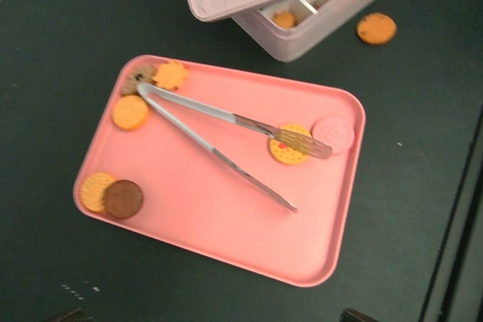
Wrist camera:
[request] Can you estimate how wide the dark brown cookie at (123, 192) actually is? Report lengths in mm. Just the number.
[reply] 44
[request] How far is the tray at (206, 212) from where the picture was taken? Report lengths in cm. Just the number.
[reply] 33.0
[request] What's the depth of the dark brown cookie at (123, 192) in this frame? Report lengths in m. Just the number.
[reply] 0.331
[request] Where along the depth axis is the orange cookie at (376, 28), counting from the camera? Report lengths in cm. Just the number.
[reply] 35.6
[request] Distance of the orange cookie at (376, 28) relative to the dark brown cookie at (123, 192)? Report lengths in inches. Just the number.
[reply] 14.3
